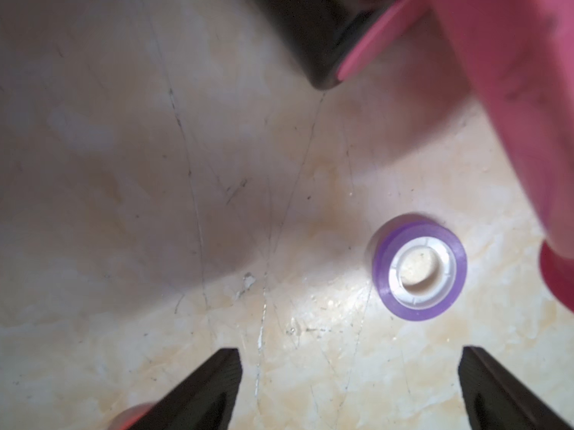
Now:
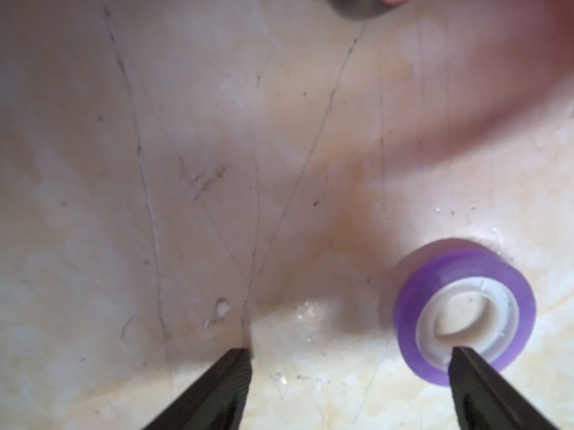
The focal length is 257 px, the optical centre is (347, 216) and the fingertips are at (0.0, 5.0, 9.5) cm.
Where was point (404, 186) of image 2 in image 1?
[365, 180]
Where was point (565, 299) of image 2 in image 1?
[486, 247]
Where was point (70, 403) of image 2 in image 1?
[134, 374]
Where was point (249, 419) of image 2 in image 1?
[272, 371]
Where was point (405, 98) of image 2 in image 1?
[358, 124]
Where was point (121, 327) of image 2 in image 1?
[175, 305]
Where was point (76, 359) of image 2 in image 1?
[140, 335]
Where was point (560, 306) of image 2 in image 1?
[484, 252]
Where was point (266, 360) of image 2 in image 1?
[282, 319]
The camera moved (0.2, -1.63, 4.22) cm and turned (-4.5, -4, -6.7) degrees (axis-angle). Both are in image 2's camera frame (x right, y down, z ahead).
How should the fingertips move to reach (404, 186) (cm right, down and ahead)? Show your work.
Same point in image 1: (365, 180)
Lens distortion: small
Without the rotation = (365, 180) rotated by (4.5, 4, 6.7) degrees = (389, 162)
Disparity in y = 162 − 186 = -24 px
Pixels from centre = 162 − 216 = -54 px
Depth = (focal length × move down − pixels from centre × move ahead) / disparity = (257 × (-1.63) − (-54) × 4.22) / (-24) = (-418.91 − (-227.88)) / (-24) = -191.03 / (-24) = 8.0 cm
Right of the camera = (x − centre x) × depth / focal length = (404 − 347) × 8.0 / 257 = 1.8 cm
Down from the camera = (y − centre y) × depth / focal length = (186 − 216) × 8.0 / 257 = -0.9 cm
Offset = (right, down, depth) − fingertips = (1.8, -0.9, 8.0) − (0.0, 5.0, 9.5) = (1.8, -5.9, -1.5) cm
Would the fingertips close on that exact spot? no
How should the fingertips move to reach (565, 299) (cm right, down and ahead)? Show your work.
Same point in image 1: (486, 247)
Lens distortion: small
Without the rotation = (486, 247) rotated by (4.5, 4, 6.7) degrees = (505, 245)
Disparity in x = 505 − 565 = -60 px
Pixels from centre = 505 − 347 = 158 px
Depth = (focal length × move right − pixels from centre × move ahead) / disparity = (257 × 0.2 − 158 × 4.22) / (-60) = (51.4 − 666.76) / (-60) = -615.36 / (-60) = 10.3 cm
Right of the camera ≈ 8.8 cm
Down from the camera ≈ 3.1 cm
Offset = (right, down, depth) − fingertips = (8.8, 3.1, 10.3) − (0.0, 5.0, 9.5) = (8.8, -1.9, 0.8) cm
Would the fingertips close on that exact spot? no
